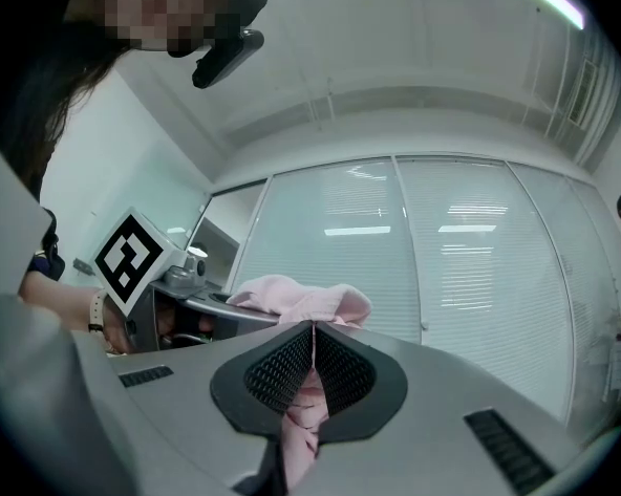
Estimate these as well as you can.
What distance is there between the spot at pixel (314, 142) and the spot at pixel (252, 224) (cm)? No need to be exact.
112 cm.
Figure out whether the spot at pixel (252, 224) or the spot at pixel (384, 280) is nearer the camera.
The spot at pixel (384, 280).
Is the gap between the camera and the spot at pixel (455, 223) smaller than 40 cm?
No.
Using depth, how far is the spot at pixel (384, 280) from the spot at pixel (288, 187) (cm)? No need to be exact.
100 cm.
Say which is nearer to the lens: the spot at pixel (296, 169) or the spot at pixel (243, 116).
The spot at pixel (296, 169).
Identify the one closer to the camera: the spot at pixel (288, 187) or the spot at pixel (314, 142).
The spot at pixel (288, 187).
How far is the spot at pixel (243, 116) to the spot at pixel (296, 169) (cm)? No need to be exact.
138 cm.
